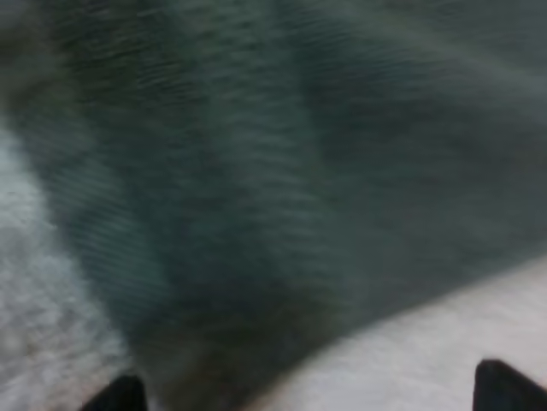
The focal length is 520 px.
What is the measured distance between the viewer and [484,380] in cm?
7.9
